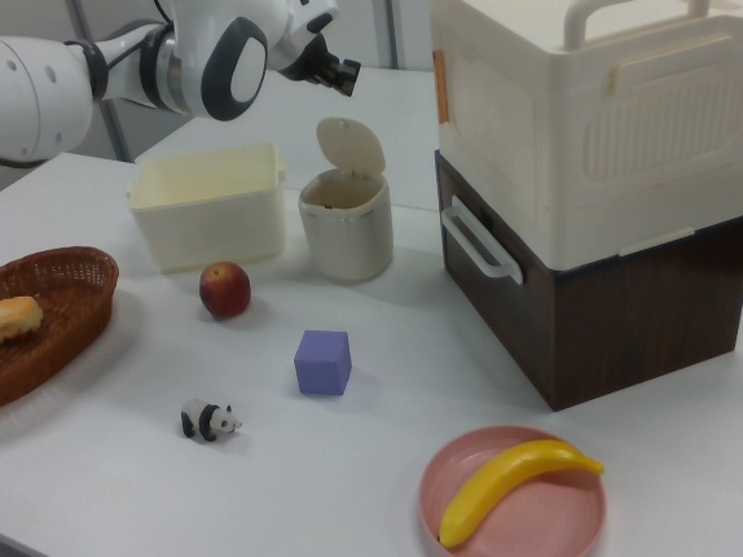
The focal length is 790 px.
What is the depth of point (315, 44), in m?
0.981
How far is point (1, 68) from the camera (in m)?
0.630
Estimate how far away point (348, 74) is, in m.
1.030
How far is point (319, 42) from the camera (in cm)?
98.8
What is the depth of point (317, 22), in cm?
93.1
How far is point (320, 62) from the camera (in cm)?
100.0
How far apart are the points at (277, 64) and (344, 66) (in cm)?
11.1
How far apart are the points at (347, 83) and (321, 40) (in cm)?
8.0
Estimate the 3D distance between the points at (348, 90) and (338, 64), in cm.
9.2
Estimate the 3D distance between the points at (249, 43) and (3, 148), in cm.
30.2
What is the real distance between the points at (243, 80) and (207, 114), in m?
0.055
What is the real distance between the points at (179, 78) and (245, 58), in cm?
7.4
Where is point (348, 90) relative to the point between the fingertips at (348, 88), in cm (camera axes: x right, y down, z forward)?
0.0, 0.6, -2.0
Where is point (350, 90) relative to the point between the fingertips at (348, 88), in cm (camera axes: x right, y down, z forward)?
0.2, 0.6, -2.1
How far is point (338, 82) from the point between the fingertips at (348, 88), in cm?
5.5
